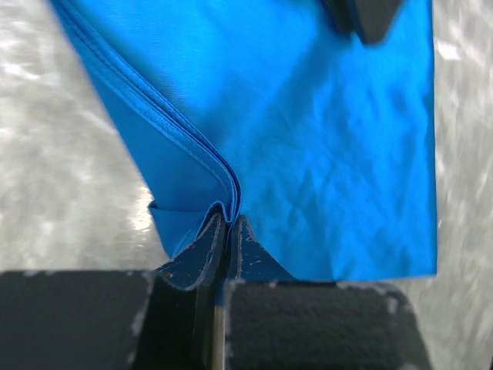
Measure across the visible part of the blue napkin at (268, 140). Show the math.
True size: about 21.3 cm
Edge pixels: (124, 140), (434, 140)
Size in pixels = 434 - 124 = 310 px
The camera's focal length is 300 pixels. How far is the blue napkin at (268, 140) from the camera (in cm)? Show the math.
Distance = focal length * true size / size in pixels = 300 * 21.3 / 310 = 20.6 cm
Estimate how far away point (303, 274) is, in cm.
20.3
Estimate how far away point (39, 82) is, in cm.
17.2
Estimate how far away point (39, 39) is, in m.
0.17
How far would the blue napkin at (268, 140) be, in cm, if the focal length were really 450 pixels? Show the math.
Distance = focal length * true size / size in pixels = 450 * 21.3 / 310 = 30.9 cm
